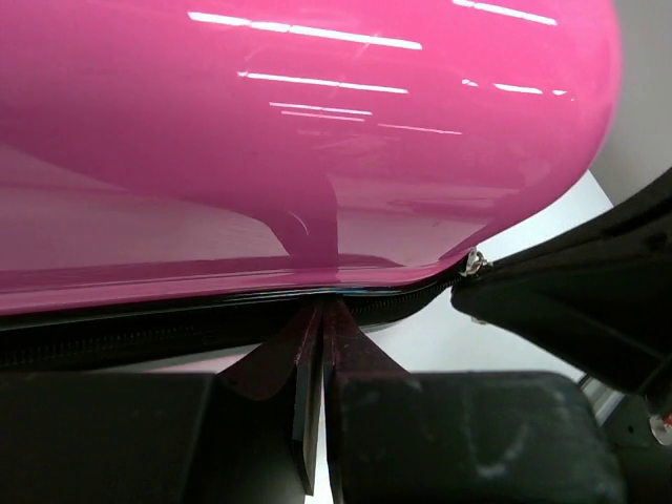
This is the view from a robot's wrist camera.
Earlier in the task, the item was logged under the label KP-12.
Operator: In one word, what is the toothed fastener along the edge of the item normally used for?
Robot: Closing
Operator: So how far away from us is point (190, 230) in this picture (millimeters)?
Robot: 83
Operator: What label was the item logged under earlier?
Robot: It was KP-12.
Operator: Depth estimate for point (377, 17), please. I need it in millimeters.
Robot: 62
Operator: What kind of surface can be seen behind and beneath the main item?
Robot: A plain, pale white or light grey surface is visible beneath it.
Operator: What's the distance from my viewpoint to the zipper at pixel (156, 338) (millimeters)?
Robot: 120
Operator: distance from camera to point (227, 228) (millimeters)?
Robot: 85
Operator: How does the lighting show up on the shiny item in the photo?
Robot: Overhead lights make bright white streaks of glare on its glossy surface.
